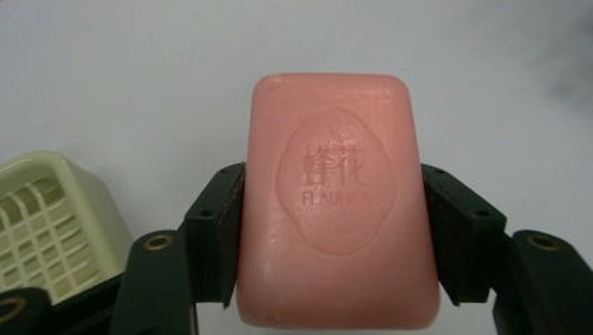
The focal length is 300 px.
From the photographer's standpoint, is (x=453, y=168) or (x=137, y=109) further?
(x=137, y=109)

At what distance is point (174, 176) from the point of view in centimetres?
18.7

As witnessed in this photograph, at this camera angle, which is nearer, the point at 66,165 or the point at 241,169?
the point at 241,169

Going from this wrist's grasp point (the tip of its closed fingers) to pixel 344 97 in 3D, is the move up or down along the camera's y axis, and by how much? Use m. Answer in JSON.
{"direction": "up", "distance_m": 0.026}

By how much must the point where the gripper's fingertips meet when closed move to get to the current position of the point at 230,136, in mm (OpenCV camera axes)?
(-53, -28, 87)

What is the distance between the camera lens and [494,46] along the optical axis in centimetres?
23.8

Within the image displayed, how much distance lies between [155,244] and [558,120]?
257 millimetres

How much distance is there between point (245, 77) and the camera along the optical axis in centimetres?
22.3

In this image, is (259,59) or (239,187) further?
(259,59)

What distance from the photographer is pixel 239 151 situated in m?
0.195

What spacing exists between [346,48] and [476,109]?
4.13 inches

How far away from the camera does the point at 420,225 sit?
73 millimetres

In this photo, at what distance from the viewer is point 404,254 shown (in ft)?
0.227

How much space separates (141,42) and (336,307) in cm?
25.4

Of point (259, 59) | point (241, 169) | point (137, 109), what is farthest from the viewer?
point (259, 59)

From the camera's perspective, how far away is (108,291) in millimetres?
60

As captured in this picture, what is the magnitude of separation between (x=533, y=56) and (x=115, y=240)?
0.309 m

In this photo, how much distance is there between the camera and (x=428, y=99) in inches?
8.42

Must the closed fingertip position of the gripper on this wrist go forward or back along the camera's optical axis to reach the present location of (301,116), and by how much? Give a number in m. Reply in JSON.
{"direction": "back", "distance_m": 0.034}

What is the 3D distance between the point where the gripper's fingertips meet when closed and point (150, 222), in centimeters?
11.4

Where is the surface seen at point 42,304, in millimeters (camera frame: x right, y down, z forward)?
(-45, 24, 54)

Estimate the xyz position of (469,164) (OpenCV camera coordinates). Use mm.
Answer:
(109, -2, 191)

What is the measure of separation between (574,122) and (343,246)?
0.230 metres

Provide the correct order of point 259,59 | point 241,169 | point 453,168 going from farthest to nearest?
point 259,59 > point 453,168 > point 241,169

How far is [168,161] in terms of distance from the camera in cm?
19.2

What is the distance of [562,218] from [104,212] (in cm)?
25.3

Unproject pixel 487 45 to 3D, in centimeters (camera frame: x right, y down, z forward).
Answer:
(15.1, -9.7, 23.9)
